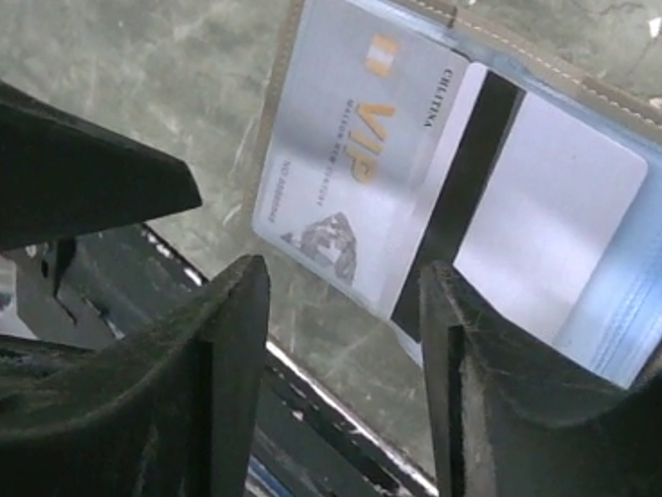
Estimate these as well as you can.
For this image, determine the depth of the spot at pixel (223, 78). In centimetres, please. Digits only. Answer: 26.4
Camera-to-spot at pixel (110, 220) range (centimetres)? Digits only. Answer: 19.0
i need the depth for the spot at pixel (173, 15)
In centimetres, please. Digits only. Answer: 27.5
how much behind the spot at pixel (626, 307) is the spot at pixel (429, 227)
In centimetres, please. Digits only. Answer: 3.7
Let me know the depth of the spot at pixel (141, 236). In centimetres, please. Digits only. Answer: 33.1
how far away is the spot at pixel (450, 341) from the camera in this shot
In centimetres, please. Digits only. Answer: 9.8
